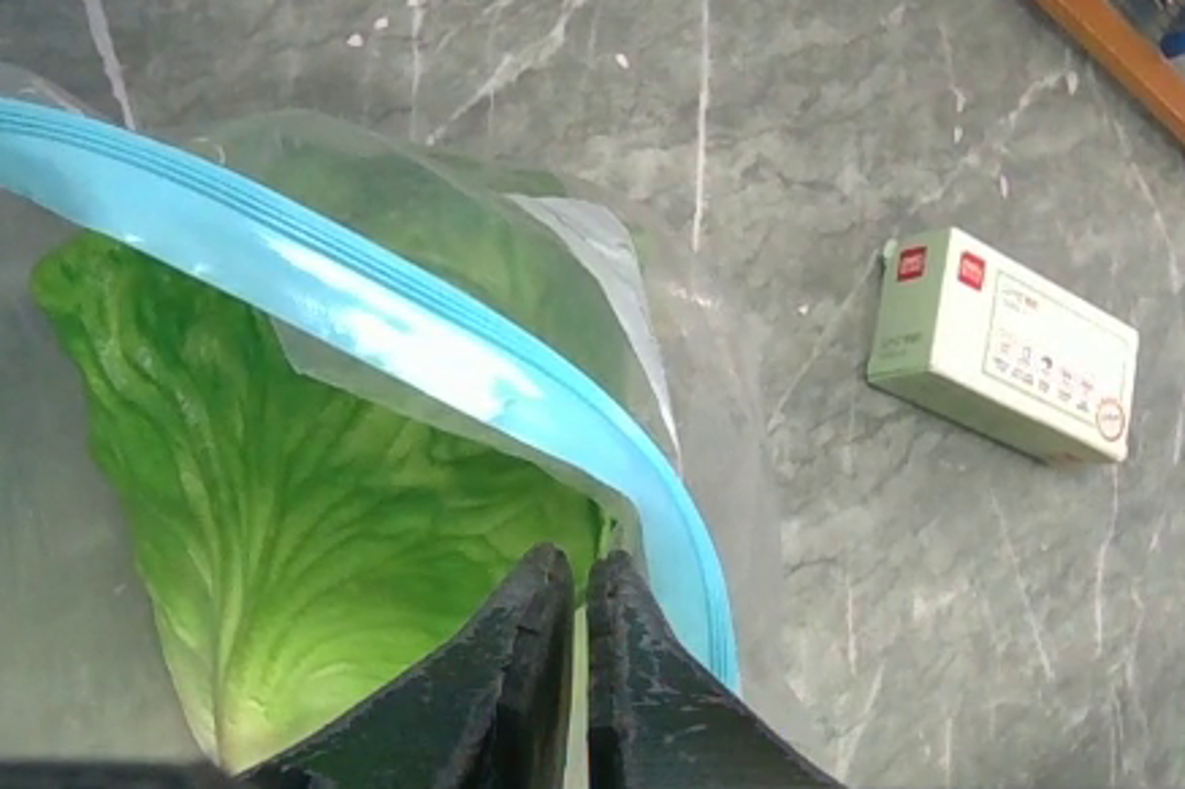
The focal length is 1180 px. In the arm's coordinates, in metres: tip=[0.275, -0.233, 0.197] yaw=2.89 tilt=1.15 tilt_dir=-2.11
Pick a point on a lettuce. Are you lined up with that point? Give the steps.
Lettuce: at (329, 524)
Where the gripper would land if lowered straight down: (341, 587)
Offset right in the image ≈ -0.002 m
Offset up in the image ≈ 0.013 m
Image right, in the arm's axes = (cos(yaw), sin(yaw)) = (cos(2.89), sin(2.89)) = (-0.969, 0.249)
Image up, in the arm's axes = (-sin(yaw), cos(yaw)) = (-0.249, -0.969)
Move = offset right * image right + offset up * image up = -0.002 * (-0.969, 0.249) + 0.013 * (-0.249, -0.969) = (-0.001, -0.013) m
Target = tip + move = (0.275, -0.233) + (-0.001, -0.013) = (0.274, -0.246) m
Length of the move = sqrt((-0.001)^2 + (-0.013)^2) = 0.013 m
Lined up (within 0.02 m)? 0.013 < 0.02, so yes
